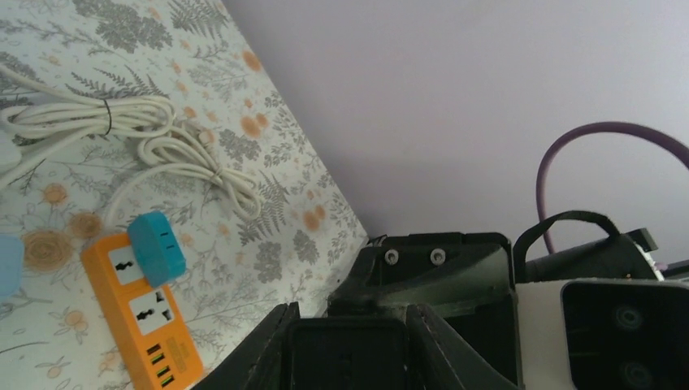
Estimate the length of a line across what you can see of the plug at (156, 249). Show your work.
Actual span ~ 6.3 cm
Edge pixels: (141, 215), (169, 280)
Apparent span = sqrt((169 - 141)**2 + (280 - 215)**2) = 71 px
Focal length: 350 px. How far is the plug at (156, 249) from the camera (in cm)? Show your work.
Distance from the camera = focal length * actual span / apparent span = 350 * 6.3 / 71 = 31.1 cm
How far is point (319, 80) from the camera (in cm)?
74.7
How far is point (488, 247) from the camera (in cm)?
14.1
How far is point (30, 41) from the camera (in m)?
0.37
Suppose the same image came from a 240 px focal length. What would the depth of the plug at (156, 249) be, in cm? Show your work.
Distance from the camera = focal length * actual span / apparent span = 240 * 6.3 / 71 = 21.3 cm
